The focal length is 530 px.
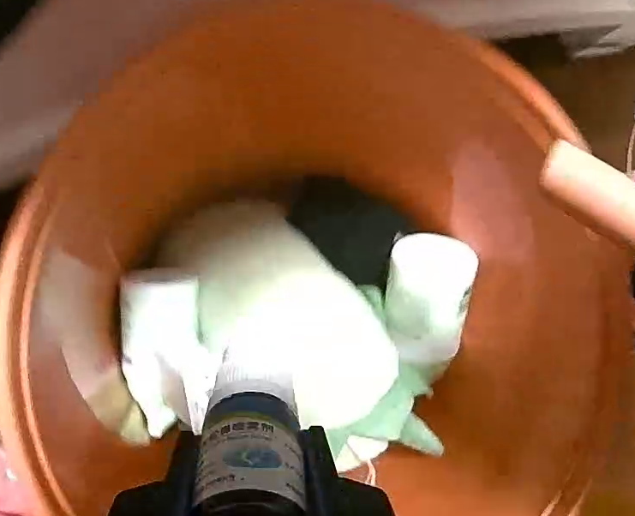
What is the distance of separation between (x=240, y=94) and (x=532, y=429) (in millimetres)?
200

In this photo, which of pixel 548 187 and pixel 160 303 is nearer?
pixel 548 187

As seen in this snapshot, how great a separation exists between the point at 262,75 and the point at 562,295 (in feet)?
0.538

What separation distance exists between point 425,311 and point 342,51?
0.459 feet

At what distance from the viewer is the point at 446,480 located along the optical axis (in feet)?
0.808

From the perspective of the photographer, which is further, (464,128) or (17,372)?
(464,128)

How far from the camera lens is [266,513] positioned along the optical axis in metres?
0.085

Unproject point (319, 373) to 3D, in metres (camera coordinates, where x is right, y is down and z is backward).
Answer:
(0.001, 0.055, -0.248)

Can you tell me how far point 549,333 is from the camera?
0.239m

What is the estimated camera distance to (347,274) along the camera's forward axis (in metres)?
0.303

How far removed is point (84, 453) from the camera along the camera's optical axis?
0.178 m

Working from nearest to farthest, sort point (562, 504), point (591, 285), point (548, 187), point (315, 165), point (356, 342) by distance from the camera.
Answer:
point (548, 187) → point (562, 504) → point (591, 285) → point (356, 342) → point (315, 165)

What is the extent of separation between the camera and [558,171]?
4.86 inches

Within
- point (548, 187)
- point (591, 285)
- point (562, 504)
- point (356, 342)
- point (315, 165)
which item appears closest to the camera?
point (548, 187)

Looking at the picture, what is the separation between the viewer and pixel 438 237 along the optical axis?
28.6 centimetres

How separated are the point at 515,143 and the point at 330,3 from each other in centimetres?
9.9

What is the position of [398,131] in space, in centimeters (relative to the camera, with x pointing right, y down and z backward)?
(4.0, -6.2, -25.4)

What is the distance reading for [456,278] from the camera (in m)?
0.272

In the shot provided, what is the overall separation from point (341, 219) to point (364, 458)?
0.140 metres

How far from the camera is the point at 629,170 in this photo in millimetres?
530

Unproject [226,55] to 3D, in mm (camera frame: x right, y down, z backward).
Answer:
(-29, -70, -169)

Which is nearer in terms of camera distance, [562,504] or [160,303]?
[562,504]

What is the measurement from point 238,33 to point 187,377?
0.186 metres
